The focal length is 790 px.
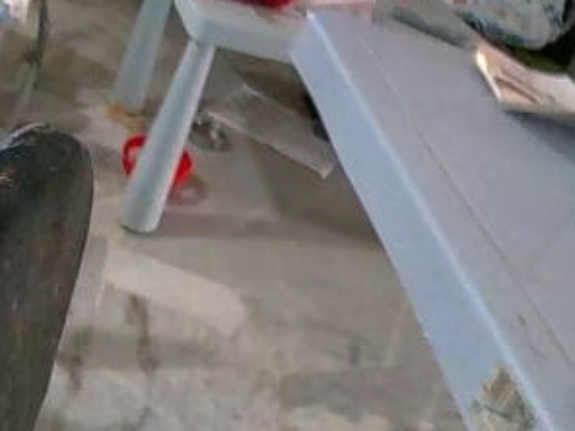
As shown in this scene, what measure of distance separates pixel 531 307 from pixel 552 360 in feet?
0.110

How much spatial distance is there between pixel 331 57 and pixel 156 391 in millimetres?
808

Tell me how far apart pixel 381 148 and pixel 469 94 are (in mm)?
146

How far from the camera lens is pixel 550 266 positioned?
1.329ft

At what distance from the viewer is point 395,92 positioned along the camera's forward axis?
521mm

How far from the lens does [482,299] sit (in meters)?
0.357

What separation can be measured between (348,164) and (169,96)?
92.6 centimetres

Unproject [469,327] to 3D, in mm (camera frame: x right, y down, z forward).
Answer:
(78, 48, 353)

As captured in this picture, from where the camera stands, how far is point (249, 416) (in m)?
1.241

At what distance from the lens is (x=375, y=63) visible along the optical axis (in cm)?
55.0

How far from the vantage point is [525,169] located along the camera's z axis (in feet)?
1.623

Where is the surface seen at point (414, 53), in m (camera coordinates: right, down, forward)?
(0.097, -0.126, 0.600)

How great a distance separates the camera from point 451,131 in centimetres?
50.3

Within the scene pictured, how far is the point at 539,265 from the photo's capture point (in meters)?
0.401

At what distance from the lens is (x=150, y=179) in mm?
1436

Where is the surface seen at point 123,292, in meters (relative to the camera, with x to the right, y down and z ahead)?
(-0.282, 0.128, 1.365)
